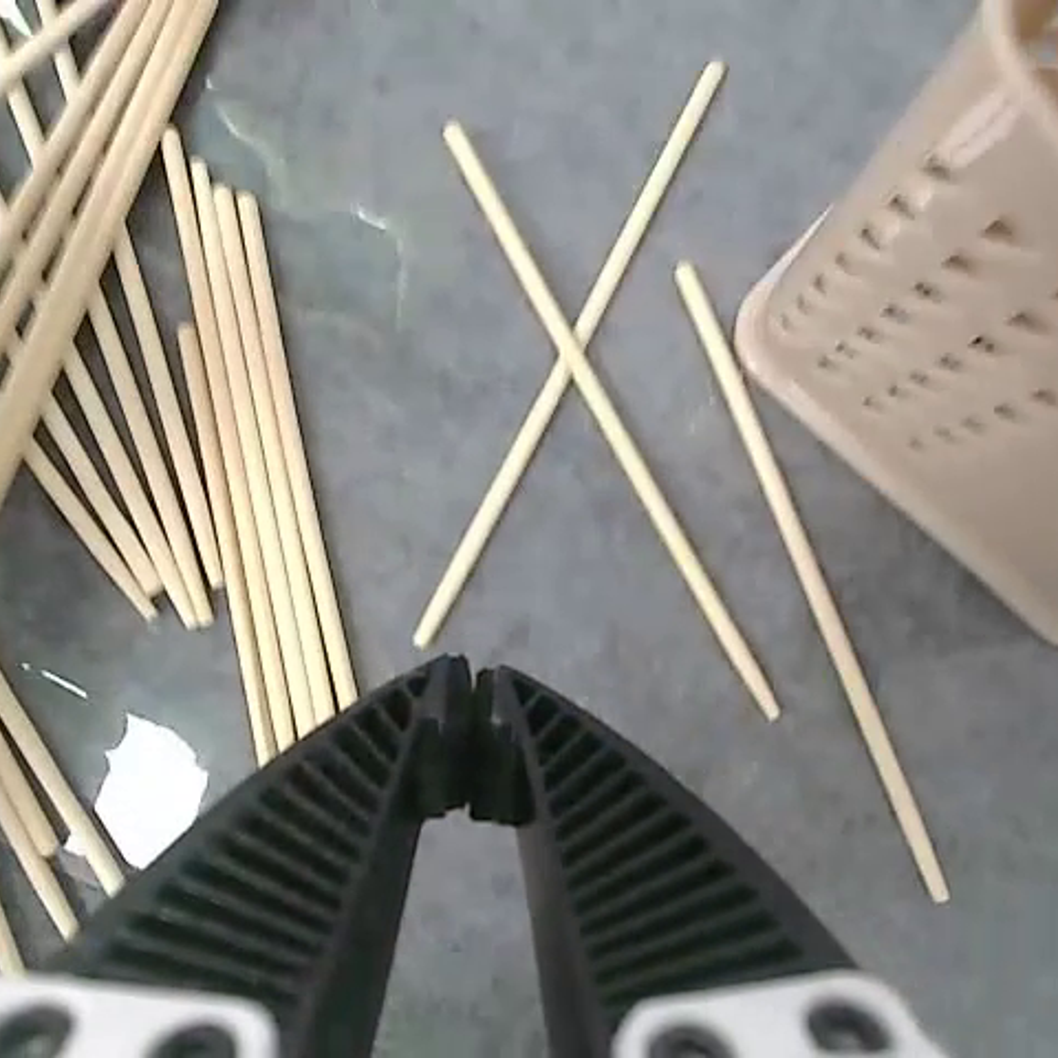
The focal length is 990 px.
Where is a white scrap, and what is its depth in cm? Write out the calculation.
Position in the image: (155, 781)
Endpoints: (103, 825), (186, 742)
Apparent span = √((186 − 103)² + (825 − 742)²) = 117 px
Actual span ≈ 3.2 cm
Distance from the camera = focal length × actual span ÷ apparent span = 990 × 3.2 ÷ 117 = 27.1 cm
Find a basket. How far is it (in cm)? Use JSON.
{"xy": [1012, 331], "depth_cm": 18.3}
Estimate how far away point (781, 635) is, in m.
0.288
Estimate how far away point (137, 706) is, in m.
0.282
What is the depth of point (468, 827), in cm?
28.2
